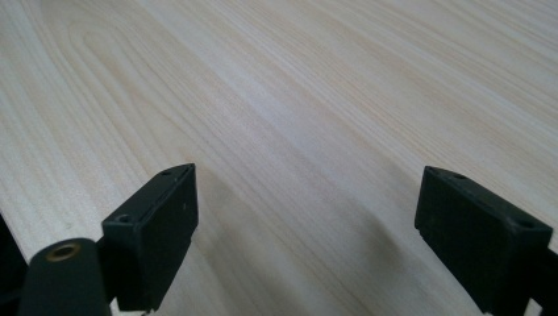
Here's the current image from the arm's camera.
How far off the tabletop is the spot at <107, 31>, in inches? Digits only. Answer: 0.0
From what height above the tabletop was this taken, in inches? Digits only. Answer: 4.5
